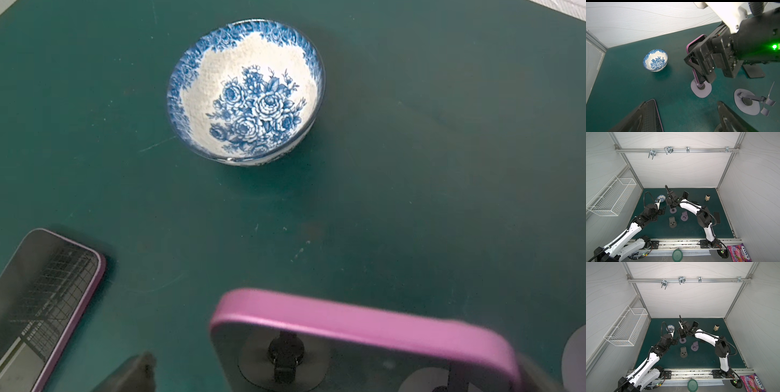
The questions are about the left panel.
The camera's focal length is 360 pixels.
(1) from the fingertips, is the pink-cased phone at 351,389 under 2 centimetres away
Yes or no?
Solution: yes
